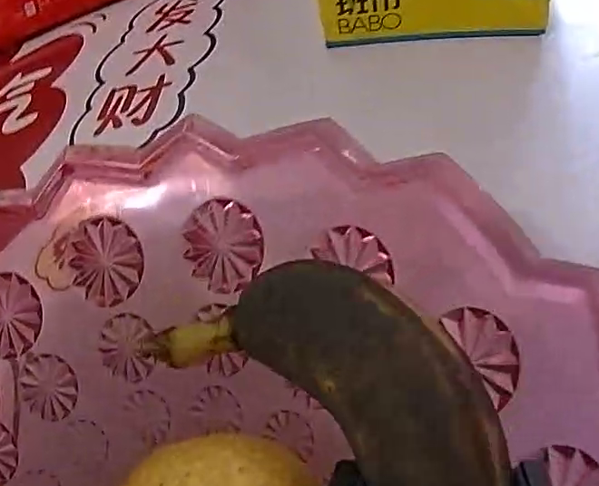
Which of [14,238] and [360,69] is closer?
[14,238]

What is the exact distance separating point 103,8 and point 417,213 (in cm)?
41.7

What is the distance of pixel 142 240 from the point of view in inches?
7.08

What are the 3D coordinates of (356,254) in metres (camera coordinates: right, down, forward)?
(0.016, 0.003, 0.156)

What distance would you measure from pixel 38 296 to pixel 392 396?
0.133 metres

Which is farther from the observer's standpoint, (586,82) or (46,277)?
(586,82)

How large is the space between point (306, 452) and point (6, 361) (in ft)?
0.365

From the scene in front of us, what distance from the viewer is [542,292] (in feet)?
0.393

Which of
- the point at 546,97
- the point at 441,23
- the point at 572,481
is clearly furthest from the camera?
the point at 441,23

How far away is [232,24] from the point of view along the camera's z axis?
0.363 m

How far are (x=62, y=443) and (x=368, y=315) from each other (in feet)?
0.409

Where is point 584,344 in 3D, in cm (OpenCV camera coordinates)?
(6.3, 2.2, 11.0)

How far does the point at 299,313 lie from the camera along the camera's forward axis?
13.2 cm

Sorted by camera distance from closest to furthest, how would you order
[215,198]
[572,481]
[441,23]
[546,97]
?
[572,481]
[215,198]
[546,97]
[441,23]

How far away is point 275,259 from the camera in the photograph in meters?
0.168

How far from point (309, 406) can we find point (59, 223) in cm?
10.5

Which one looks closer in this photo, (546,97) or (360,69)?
(546,97)

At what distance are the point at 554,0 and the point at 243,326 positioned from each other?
32.5cm

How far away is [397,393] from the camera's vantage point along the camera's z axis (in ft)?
0.357

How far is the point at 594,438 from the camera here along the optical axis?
0.103 meters

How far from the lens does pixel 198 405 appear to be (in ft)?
0.574

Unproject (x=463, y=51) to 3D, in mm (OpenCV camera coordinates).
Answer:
(88, -114, 299)

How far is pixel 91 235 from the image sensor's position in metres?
0.180
